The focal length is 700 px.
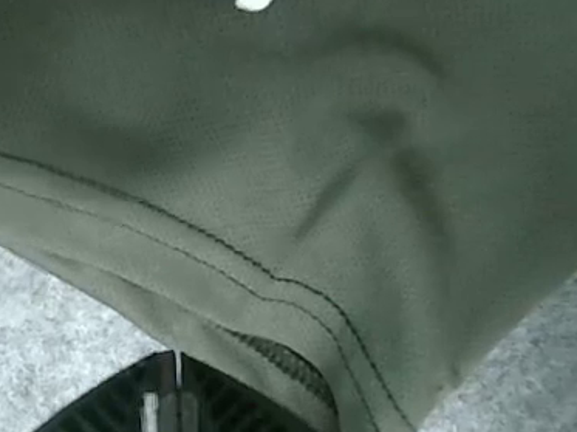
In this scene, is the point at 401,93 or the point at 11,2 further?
the point at 401,93

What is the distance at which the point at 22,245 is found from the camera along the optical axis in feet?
0.487

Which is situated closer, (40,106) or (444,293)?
(40,106)

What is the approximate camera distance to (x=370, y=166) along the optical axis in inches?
6.22

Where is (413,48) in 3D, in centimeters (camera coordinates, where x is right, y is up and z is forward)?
(2.6, 3.5, 15.2)

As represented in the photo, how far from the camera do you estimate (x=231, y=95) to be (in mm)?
145

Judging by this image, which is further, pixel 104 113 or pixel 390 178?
pixel 390 178

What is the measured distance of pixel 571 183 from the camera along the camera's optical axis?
0.170m

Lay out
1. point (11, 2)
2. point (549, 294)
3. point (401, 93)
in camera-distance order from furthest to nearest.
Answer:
1. point (549, 294)
2. point (401, 93)
3. point (11, 2)

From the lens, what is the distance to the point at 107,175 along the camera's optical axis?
5.64 inches

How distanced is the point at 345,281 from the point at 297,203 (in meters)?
0.022

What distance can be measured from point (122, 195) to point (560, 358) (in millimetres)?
127

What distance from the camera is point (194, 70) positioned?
0.142 meters

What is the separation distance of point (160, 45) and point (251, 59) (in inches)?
0.74

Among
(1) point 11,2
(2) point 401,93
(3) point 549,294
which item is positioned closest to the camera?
(1) point 11,2

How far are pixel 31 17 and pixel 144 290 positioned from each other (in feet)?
0.209

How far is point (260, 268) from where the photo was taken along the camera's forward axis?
0.160 m

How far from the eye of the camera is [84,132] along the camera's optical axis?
0.452 feet

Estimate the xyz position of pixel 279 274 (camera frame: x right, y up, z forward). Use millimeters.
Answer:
(-2, -14, 161)

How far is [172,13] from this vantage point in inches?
5.40

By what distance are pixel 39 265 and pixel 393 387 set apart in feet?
0.295

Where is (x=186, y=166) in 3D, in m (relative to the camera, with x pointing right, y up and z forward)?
(-0.022, 0.011, 0.148)

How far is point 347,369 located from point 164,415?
0.066 m
